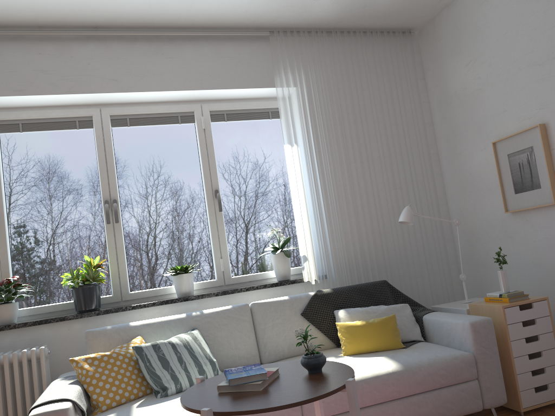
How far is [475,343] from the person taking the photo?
2.71m

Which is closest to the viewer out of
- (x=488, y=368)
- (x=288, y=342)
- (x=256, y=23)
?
(x=488, y=368)

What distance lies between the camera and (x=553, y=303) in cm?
318

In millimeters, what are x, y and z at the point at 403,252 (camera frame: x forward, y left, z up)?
(3844, -1008, -286)

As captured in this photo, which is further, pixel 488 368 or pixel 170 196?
pixel 170 196

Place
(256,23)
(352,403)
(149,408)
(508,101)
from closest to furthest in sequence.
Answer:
1. (352,403)
2. (149,408)
3. (508,101)
4. (256,23)

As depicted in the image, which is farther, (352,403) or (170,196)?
(170,196)

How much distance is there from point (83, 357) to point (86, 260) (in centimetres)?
89

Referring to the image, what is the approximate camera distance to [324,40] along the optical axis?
3879 mm

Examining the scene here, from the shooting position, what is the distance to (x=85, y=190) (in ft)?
11.6

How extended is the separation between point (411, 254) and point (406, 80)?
4.82 feet

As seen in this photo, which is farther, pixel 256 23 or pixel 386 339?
pixel 256 23

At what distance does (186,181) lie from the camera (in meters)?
3.76

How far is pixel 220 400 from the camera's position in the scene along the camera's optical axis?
5.13ft

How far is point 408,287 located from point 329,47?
2039 mm

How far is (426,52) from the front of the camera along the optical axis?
13.7ft

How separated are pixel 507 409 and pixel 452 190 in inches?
69.8

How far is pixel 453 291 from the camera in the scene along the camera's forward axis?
3932 mm

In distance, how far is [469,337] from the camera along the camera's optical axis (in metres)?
2.74

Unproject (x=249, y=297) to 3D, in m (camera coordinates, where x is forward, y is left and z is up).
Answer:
(3.53, 0.21, -0.59)

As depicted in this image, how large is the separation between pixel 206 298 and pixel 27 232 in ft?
4.42

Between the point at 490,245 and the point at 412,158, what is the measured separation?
920 mm

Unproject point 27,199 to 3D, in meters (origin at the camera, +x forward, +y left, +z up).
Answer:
(3.42, 1.78, 0.12)
